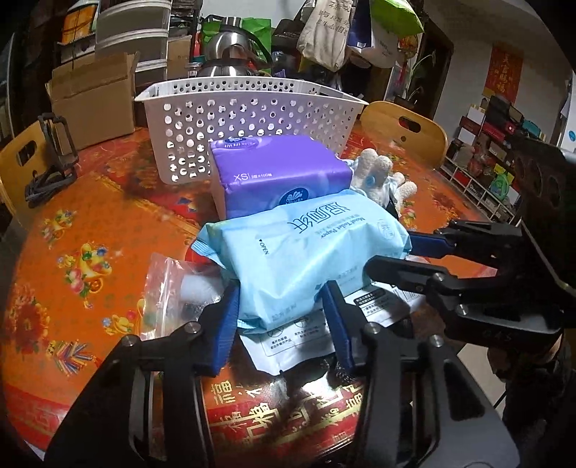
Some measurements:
The actual distance between the point at (x=184, y=173) and the point at (x=277, y=131) is close to 5 inches.
The camera sees the point at (x=107, y=288) at a depth of 6 inches.
The camera depth at the point at (x=389, y=59) is 30 inches.
Measured from the camera, the point at (x=277, y=131) is 10 inches away.
The point at (x=287, y=223) appears at a camera distance of 6 inches.
The distance separating the point at (x=367, y=69) and the point at (x=107, y=288) is roughly 53 inches.
Comparing the point at (x=367, y=69) and the point at (x=174, y=100), the more distant object is the point at (x=367, y=69).
The point at (x=184, y=173) is at a depth of 10 inches.
